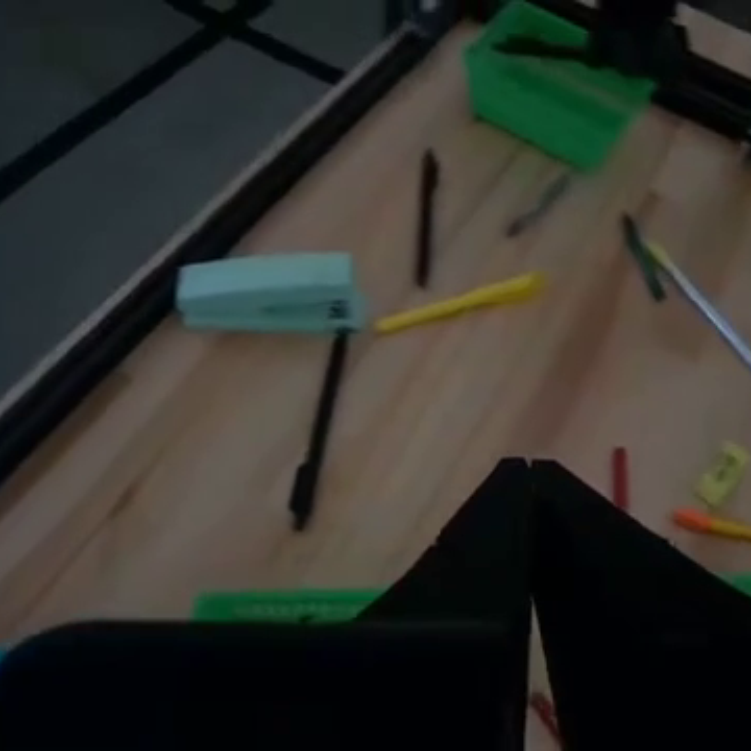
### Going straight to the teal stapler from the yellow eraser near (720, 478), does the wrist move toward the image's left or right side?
left

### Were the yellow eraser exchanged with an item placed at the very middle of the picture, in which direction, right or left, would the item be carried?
right

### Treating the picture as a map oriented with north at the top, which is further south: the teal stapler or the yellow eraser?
the yellow eraser

